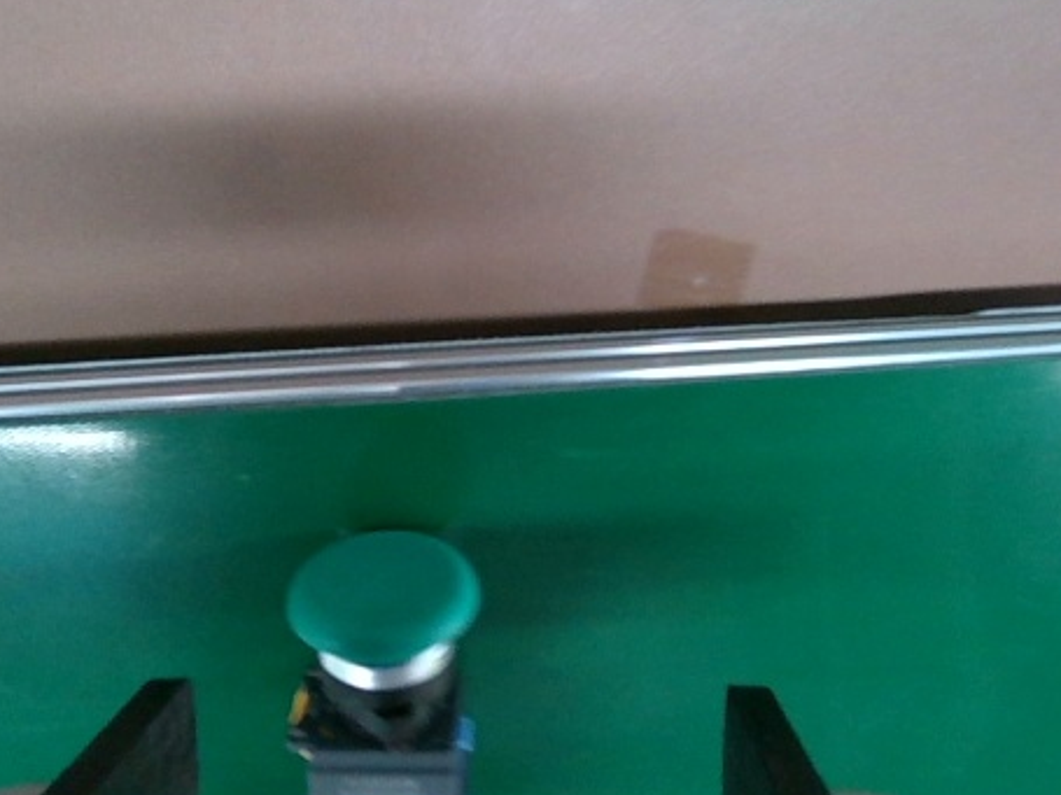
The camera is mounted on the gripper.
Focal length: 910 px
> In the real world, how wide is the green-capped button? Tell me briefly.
Maybe 42 mm.
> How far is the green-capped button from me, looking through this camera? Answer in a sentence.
It's 197 mm away.
